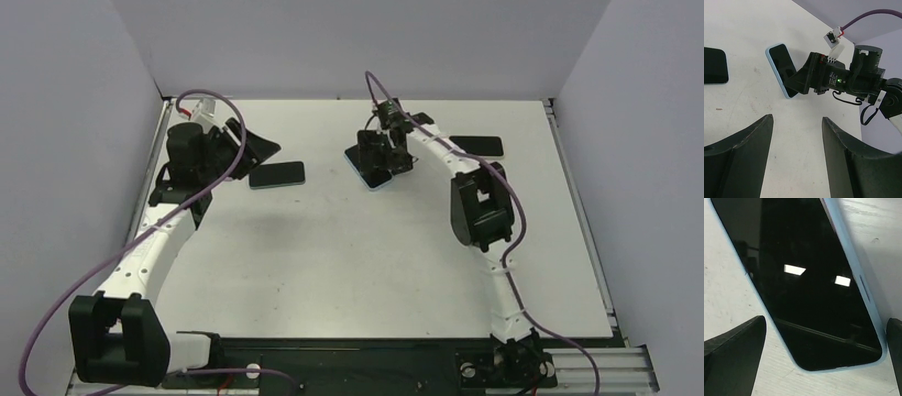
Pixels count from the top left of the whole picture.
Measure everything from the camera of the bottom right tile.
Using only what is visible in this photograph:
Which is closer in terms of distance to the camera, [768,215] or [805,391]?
[768,215]

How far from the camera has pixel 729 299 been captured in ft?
0.624

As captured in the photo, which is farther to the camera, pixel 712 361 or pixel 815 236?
pixel 815 236

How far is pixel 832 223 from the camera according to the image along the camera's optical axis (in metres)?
0.124

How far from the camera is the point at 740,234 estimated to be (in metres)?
0.151

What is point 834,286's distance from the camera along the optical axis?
13.9 cm

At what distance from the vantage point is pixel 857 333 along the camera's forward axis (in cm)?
14.4

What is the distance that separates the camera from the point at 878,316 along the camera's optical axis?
0.468 ft

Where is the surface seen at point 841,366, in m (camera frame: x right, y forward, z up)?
(0.028, 0.161, -0.051)

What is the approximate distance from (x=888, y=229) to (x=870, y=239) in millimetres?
12

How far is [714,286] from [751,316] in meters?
0.039

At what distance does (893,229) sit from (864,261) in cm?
2.5

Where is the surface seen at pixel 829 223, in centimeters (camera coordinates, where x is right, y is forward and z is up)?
(1.5, 12.5, 4.1)

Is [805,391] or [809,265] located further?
[805,391]

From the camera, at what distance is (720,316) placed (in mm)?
203

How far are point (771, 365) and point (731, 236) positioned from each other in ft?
0.372

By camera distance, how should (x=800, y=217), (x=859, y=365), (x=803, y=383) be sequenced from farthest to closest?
(x=803, y=383)
(x=859, y=365)
(x=800, y=217)

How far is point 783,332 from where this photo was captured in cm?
17.0

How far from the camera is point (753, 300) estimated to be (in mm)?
181

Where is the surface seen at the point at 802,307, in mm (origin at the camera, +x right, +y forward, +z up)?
(0, 155, -7)

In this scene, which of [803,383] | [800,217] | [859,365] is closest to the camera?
[800,217]

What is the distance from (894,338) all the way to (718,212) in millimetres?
134

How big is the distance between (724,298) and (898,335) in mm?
138
